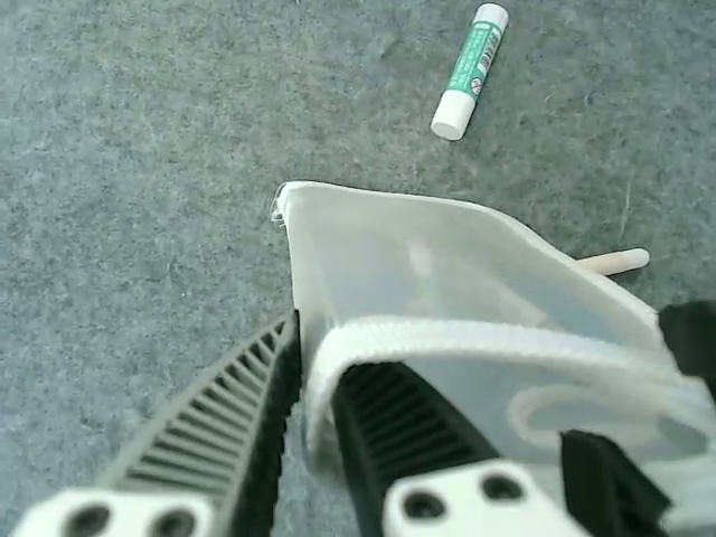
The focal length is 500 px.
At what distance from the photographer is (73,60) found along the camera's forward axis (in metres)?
0.28

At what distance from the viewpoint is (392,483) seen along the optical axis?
81mm

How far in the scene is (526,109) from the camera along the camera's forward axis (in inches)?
11.42

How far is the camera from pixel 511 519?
0.230ft

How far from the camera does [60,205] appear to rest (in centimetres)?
27.4

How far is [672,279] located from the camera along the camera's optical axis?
0.28m

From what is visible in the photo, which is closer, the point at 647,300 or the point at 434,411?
the point at 434,411

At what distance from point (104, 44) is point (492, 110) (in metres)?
0.22

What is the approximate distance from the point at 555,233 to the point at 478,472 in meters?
0.23

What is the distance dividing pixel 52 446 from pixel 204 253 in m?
0.12

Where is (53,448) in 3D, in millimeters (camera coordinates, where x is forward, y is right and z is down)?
(259, -156, 90)

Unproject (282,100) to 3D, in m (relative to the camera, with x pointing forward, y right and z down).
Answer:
(0.286, -0.042, -0.098)

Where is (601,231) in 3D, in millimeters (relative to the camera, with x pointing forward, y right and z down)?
(284, 137, -23)

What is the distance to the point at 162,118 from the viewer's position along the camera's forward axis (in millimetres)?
283

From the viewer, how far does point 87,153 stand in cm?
27.9

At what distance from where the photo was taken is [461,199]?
0.28 meters

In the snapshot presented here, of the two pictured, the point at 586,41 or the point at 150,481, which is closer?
the point at 150,481

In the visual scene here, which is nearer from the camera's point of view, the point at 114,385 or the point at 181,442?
the point at 181,442

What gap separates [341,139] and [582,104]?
0.459 ft

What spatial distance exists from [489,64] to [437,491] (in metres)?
0.27
